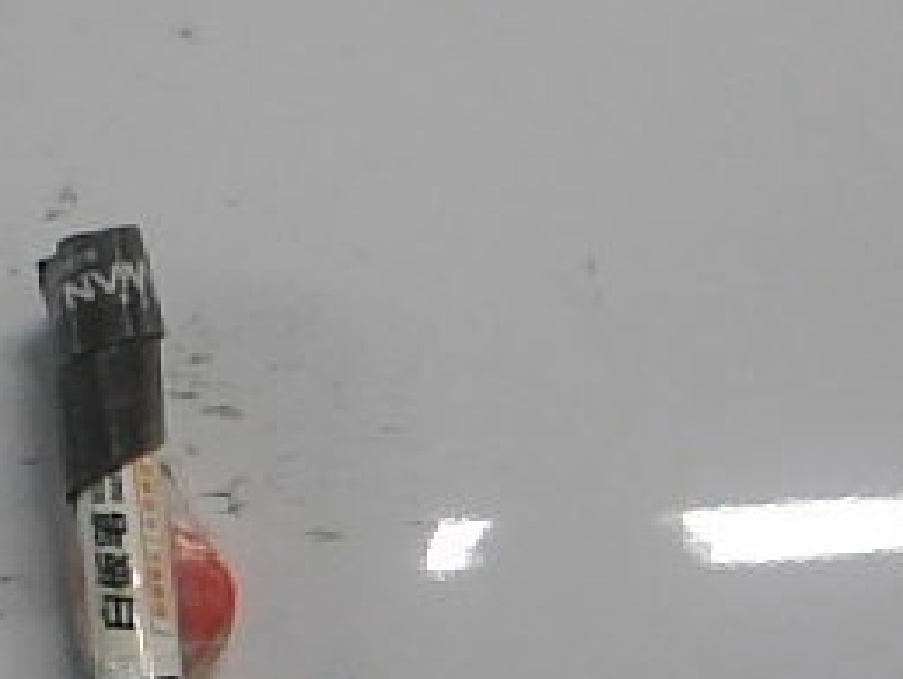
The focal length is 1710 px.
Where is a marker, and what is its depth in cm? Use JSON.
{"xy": [103, 306], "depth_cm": 30.1}
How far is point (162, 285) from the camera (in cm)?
32.9
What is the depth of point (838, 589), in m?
0.324
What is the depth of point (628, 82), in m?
0.332
